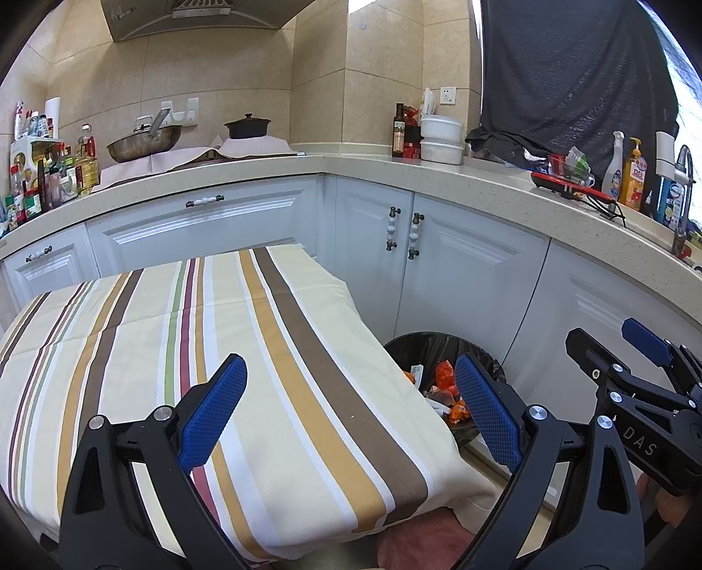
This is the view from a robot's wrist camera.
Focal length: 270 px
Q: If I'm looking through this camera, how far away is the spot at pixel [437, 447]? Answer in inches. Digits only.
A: 7.5
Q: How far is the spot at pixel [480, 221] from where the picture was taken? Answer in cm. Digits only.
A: 49.4
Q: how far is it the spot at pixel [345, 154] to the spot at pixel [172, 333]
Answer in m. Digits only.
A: 0.893
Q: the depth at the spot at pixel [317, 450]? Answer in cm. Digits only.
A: 18.8
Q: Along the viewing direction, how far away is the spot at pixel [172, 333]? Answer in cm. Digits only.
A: 29.6
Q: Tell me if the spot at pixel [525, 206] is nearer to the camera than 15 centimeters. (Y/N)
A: N.
